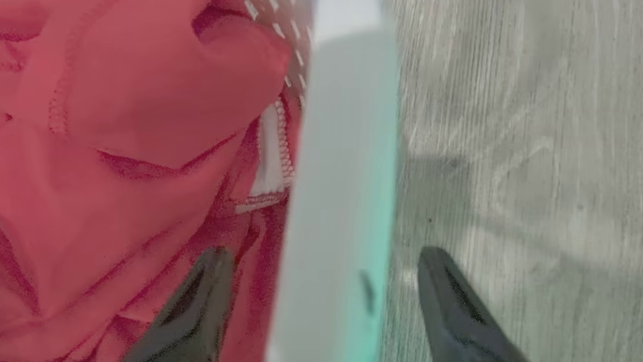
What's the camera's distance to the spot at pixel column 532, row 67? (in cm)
22.2 cm
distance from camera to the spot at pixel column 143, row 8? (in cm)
12.3 cm
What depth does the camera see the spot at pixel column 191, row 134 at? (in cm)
13.6 cm
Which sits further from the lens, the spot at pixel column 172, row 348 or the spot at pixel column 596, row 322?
the spot at pixel column 596, row 322
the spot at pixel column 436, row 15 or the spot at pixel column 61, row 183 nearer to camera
the spot at pixel column 61, row 183
